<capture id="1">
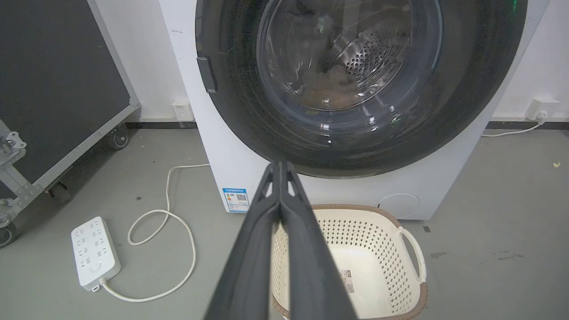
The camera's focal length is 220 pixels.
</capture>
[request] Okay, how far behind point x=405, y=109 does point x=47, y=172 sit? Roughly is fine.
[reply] Around 278 mm, I think.
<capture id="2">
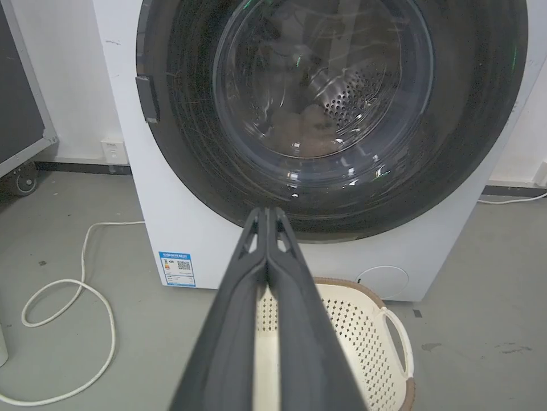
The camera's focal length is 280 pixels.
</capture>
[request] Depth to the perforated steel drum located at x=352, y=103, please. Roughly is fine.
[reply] It's about 435 mm away.
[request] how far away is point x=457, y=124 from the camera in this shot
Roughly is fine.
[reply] It's about 368 mm away.
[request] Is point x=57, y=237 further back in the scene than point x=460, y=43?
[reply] Yes.
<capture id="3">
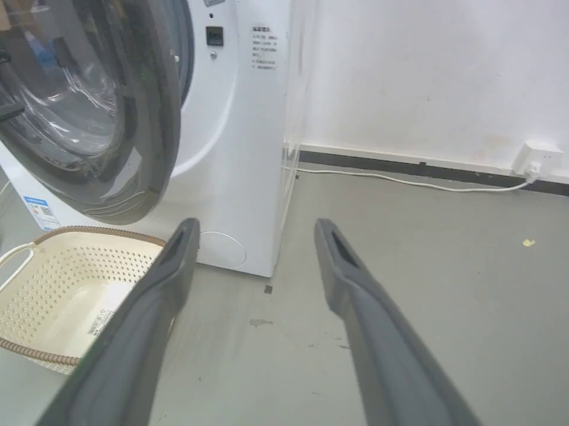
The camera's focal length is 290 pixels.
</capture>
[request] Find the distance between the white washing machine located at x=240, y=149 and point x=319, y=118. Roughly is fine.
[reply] It's about 575 mm.
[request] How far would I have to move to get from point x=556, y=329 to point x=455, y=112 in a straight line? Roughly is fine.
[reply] Approximately 580 mm.
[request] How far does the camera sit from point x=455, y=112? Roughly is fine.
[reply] Close to 865 mm.
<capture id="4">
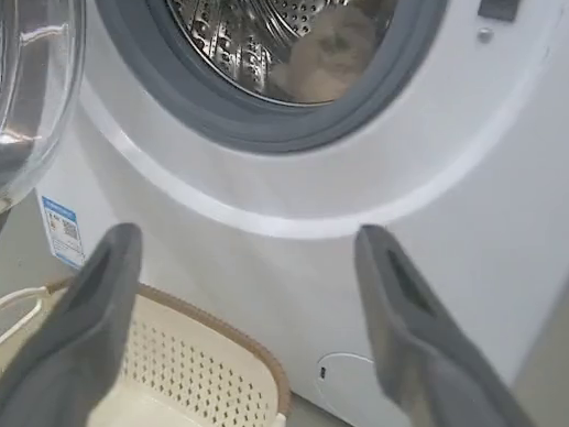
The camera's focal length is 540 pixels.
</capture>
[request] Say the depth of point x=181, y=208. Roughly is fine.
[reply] Roughly 563 mm.
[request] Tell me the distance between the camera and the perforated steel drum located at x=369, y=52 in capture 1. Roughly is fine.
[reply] That's 397 mm.
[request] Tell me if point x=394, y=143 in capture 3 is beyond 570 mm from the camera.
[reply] Yes.
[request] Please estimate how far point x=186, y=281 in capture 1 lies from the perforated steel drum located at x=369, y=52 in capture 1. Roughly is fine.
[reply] Around 680 mm, point to point.
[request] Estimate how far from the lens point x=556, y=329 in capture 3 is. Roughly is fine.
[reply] Somewhere near 623 mm.
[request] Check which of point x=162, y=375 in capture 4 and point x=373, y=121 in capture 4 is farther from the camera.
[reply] point x=162, y=375 in capture 4
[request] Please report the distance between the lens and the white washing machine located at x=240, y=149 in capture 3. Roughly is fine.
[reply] About 425 mm.
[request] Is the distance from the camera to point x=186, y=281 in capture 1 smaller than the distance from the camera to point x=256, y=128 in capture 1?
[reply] No.
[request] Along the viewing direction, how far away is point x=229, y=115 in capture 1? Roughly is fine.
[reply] Close to 425 mm.
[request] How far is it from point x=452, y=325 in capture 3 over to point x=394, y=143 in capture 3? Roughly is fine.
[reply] Just about 555 mm.
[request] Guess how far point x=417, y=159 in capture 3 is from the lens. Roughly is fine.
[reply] Close to 957 mm.
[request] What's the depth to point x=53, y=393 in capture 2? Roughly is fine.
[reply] Estimated at 491 mm.
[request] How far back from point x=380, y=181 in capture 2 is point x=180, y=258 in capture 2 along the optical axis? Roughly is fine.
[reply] Something like 162 mm.
